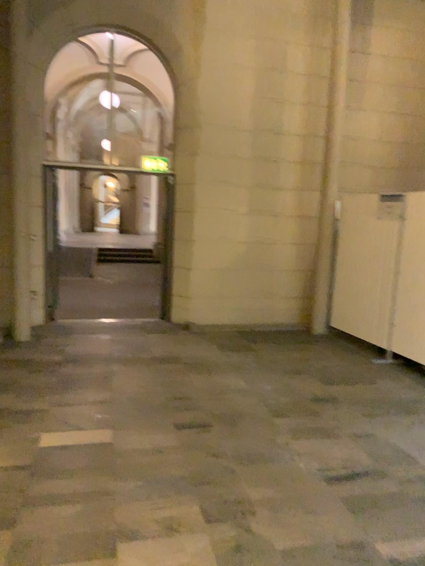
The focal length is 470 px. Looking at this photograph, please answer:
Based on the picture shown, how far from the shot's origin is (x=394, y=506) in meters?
2.68

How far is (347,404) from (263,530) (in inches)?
76.2

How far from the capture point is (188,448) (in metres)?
3.22

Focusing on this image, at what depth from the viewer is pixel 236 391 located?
430 cm

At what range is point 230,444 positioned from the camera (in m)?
3.31

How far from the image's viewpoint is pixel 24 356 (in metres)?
4.95

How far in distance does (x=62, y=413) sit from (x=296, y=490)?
1907 mm

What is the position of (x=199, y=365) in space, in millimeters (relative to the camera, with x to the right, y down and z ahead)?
(-131, 929, 4941)

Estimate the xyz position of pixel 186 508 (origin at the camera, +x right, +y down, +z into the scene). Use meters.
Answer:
(-0.14, 1.27, 2.56)

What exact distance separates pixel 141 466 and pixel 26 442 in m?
0.86

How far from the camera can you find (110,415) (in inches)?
144

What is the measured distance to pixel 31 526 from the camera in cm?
237

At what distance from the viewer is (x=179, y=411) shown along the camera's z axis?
12.5ft

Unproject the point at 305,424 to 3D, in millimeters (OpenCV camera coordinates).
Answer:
(738, 1163, 3686)

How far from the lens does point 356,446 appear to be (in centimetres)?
336
